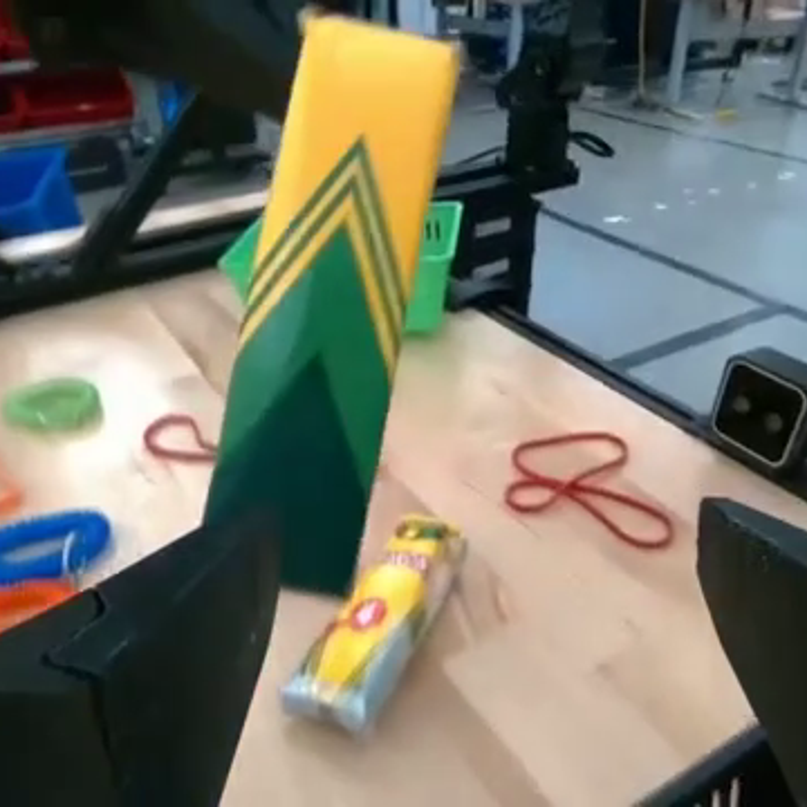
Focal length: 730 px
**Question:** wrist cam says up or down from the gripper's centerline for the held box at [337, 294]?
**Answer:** up

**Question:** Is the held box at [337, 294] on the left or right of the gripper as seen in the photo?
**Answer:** left

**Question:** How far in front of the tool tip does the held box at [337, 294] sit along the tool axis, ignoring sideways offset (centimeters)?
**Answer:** 1.2

